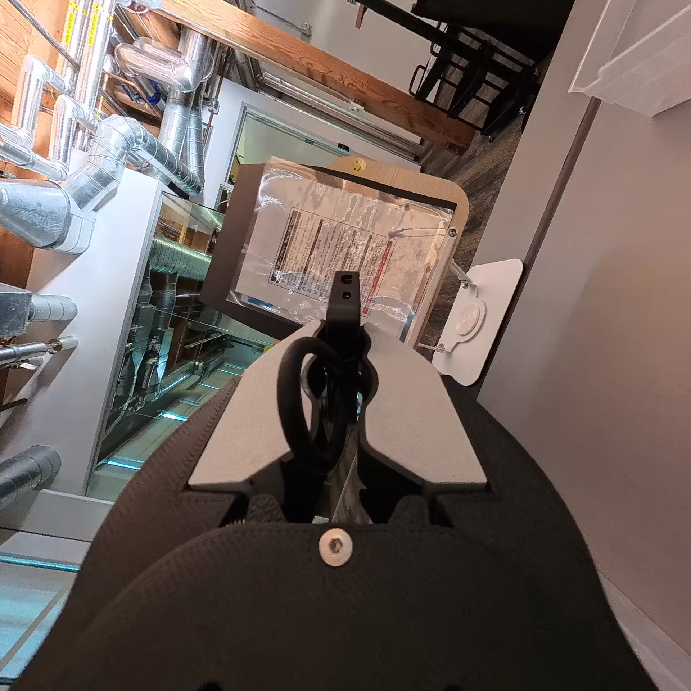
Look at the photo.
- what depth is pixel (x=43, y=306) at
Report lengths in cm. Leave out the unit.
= 213.2
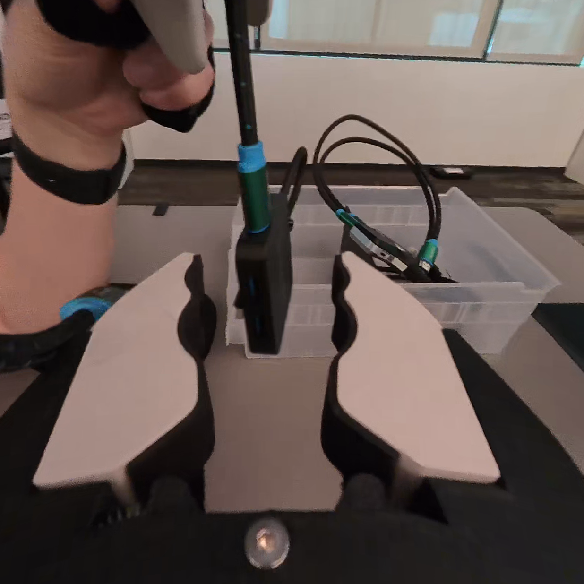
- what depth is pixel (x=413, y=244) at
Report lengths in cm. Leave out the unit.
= 53.8
